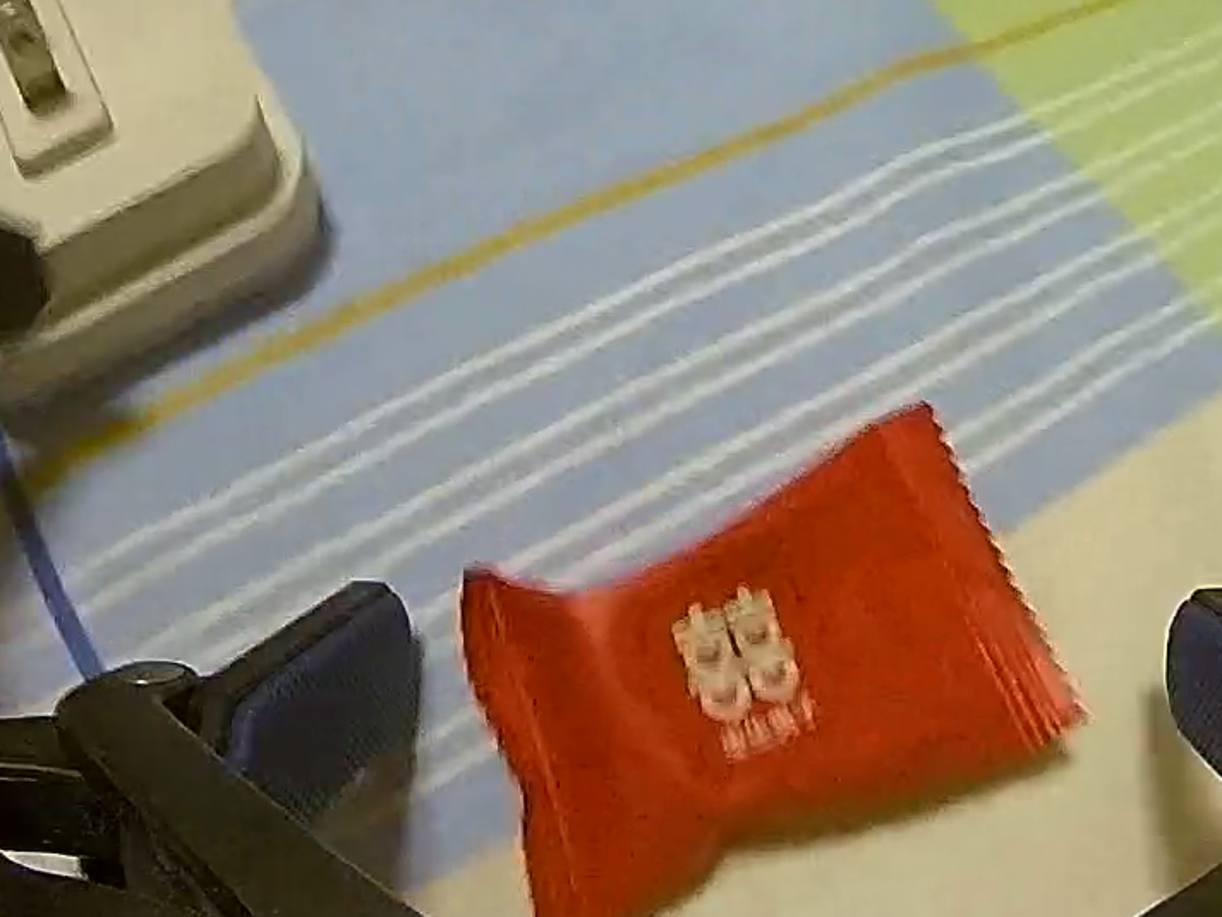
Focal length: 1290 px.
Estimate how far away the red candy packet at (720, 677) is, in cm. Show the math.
Physical size ≈ 6.4 cm
Endpoints: (512, 768), (999, 557)
Size in pixels = √((999 − 512)² + (768 − 557)²) = 531 px
Depth = focal length × physical size / size in pixels = 1290 × 6.4 / 531 = 15.5 cm
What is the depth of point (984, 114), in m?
0.22
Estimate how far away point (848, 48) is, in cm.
21.8
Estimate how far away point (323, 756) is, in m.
0.10
